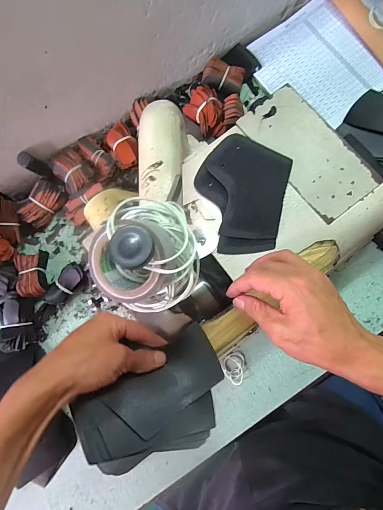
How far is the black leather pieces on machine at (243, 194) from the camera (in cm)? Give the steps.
Edge pixels: (235, 133), (235, 255)
Actual size: about 14.9 cm
Size in pixels = 255 - 133 = 122 px
Focal length: about 310 px
Depth = focal length * actual size / size in pixels = 310 * 14.9 / 122 = 37.9 cm
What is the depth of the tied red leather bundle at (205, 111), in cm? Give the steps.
Edge pixels: (190, 90), (220, 123)
Actual size: about 7.5 cm
Size in pixels = sqrt((220 - 190)^2 + (123 - 90)^2) = 45 px
Depth = focal length * actual size / size in pixels = 310 * 7.5 / 45 = 51.7 cm
